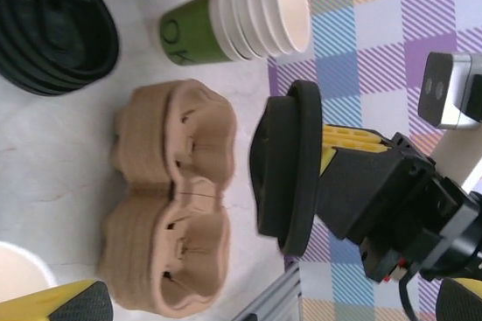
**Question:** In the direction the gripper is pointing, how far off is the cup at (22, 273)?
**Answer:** That'd be 3 in.

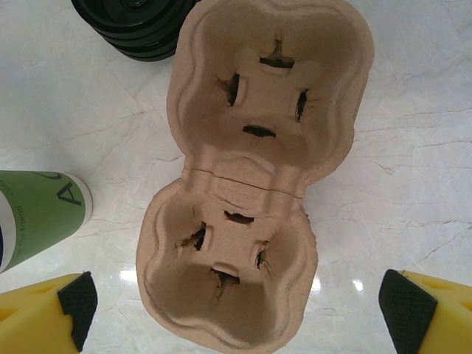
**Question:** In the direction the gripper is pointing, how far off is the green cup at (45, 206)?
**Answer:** That'd be 5 in.

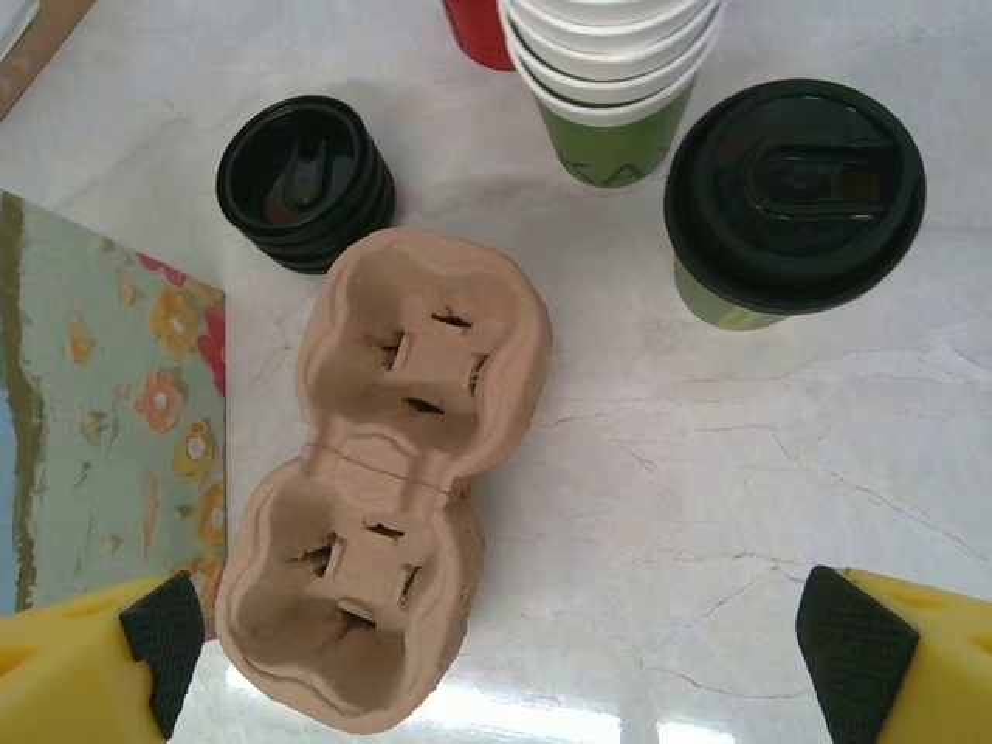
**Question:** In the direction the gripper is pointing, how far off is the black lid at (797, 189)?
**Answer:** That'd be 6 in.

